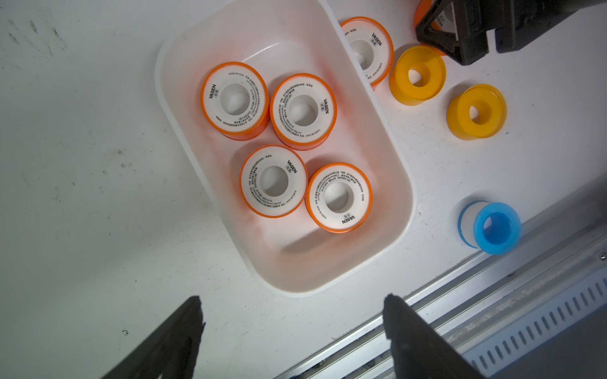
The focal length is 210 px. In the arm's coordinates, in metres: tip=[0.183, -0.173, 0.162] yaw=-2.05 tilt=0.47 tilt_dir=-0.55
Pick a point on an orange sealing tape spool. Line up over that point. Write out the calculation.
Orange sealing tape spool: at (235, 96)
Where the gripper would land: (295, 233)
Offset right in the picture ≈ -0.065 m
Offset up in the picture ≈ 0.143 m
Picture right, in the arm's axes = (cos(yaw), sin(yaw)) = (cos(-2.05), sin(-2.05)) = (-0.461, -0.887)
Picture up, in the arm's axes = (-sin(yaw), cos(yaw)) = (0.887, -0.461)
Move = offset right × picture right + offset up × picture up = -0.065 × (-0.461, -0.887) + 0.143 × (0.887, -0.461) = (0.157, -0.008) m
Target = tip + move = (0.183, -0.173) + (0.157, -0.008) = (0.340, -0.181) m
Length of the move = √(0.157² + (-0.008)²) = 0.157 m
Lined up before moving (within 0.02 m)? 0.157 ≥ 0.02, so no
